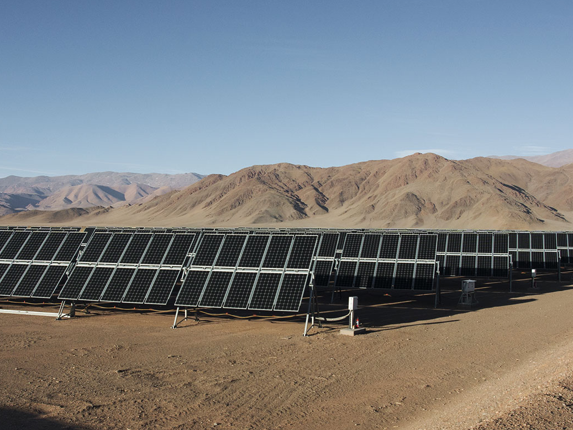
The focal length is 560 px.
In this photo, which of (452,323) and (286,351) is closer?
(286,351)

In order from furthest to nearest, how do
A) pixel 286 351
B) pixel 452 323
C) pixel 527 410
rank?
pixel 452 323 → pixel 286 351 → pixel 527 410

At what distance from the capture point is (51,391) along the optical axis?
10252 millimetres

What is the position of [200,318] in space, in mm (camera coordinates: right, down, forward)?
(-2739, 3295, 17618)

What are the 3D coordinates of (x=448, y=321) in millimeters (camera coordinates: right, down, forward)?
(5017, 3307, 17145)

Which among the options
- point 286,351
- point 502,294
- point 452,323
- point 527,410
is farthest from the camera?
point 502,294

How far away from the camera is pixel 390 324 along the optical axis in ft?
54.4

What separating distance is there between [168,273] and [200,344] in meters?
3.85

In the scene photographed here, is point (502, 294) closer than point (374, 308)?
No

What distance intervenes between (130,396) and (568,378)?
7637 mm

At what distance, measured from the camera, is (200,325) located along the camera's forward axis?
1657 cm

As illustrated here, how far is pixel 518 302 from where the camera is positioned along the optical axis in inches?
837

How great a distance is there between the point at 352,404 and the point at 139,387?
13.4 feet

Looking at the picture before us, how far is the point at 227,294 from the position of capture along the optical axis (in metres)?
15.9

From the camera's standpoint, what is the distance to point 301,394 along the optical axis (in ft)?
33.3

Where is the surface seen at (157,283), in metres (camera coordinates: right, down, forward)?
(-3.95, 2.11, 17.01)

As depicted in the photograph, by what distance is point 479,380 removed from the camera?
10.8m

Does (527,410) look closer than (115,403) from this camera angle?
Yes

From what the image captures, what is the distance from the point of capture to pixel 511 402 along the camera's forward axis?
833 centimetres

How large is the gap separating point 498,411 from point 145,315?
1272 centimetres

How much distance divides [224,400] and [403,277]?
11.7 metres

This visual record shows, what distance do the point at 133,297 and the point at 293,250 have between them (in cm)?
504

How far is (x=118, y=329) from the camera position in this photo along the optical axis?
16.0 m
